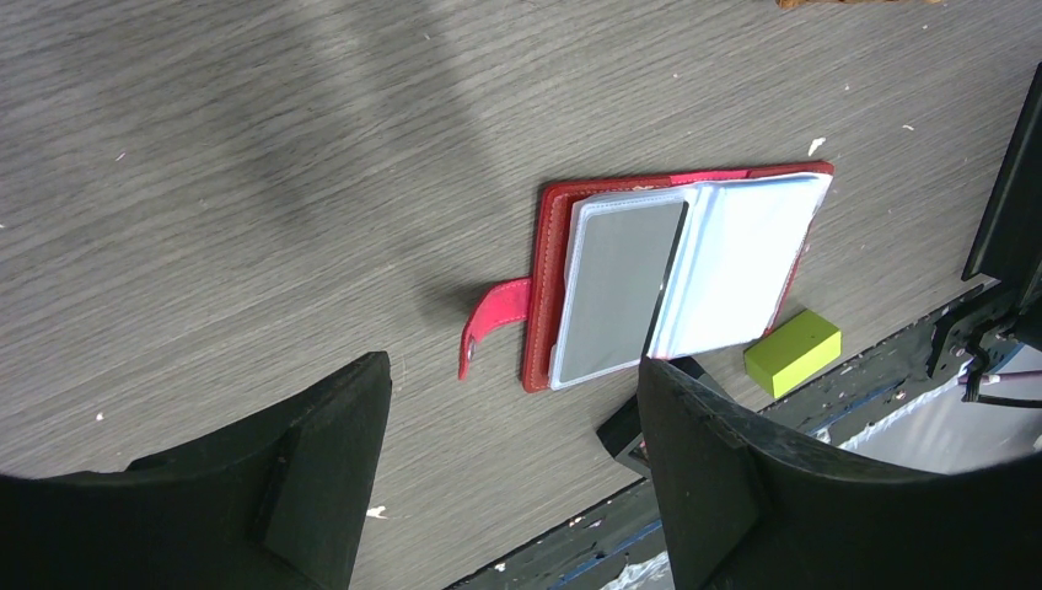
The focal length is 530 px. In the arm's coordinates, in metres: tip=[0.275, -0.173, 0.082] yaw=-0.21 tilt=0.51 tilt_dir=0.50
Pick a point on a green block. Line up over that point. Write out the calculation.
Green block: pixel (794, 353)
Where the gripper would land: (440, 257)
Gap right in the image ≈ 0.201 m
Gap up in the image ≈ -0.094 m
Image right, in the arm's axes = (cos(yaw), sin(yaw)) = (cos(-0.21), sin(-0.21)) = (0.978, -0.208)
Image up, in the arm's axes = (-sin(yaw), cos(yaw)) = (0.208, 0.978)
Move = gap right × image right + gap up × image up = 0.201 × (0.978, -0.208) + (-0.094) × (0.208, 0.978) = (0.177, -0.134) m
Goal = tip + move = (0.275, -0.173) + (0.177, -0.134) = (0.452, -0.307) m
Distance to move = √(0.177² + (-0.134)²) = 0.222 m
Lined up already (within 0.02 m)? 0.222 ≥ 0.02, so no
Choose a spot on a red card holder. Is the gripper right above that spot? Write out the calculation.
Red card holder: pixel (526, 298)
Where the gripper would land: (440, 257)
Gap right in the image ≈ 0.036 m
Gap up in the image ≈ -0.026 m
Image right, in the arm's axes = (cos(yaw), sin(yaw)) = (cos(-0.21), sin(-0.21)) = (0.978, -0.208)
Image up, in the arm's axes = (-sin(yaw), cos(yaw)) = (0.208, 0.978)
Move = gap right × image right + gap up × image up = 0.036 × (0.978, -0.208) + (-0.026) × (0.208, 0.978) = (0.030, -0.033) m
Goal = tip + move = (0.275, -0.173) + (0.030, -0.033) = (0.305, -0.206) m
Distance to move = √(0.030² + (-0.033)²) = 0.045 m
Lined up (within 0.02 m)? 0.045 ≥ 0.02, so no
